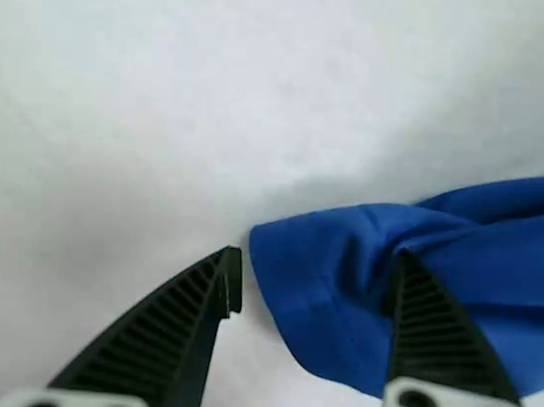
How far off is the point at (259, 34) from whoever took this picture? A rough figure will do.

Approx. 0.11 metres.

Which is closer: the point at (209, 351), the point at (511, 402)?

The point at (511, 402).

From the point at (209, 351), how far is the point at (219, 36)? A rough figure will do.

Approx. 0.08 metres.

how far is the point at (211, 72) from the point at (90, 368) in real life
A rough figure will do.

Approx. 0.08 metres.

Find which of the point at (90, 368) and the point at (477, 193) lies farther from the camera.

The point at (477, 193).

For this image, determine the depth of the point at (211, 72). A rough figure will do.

Approx. 0.12 metres.

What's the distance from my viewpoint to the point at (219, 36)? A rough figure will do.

Approx. 0.11 metres.

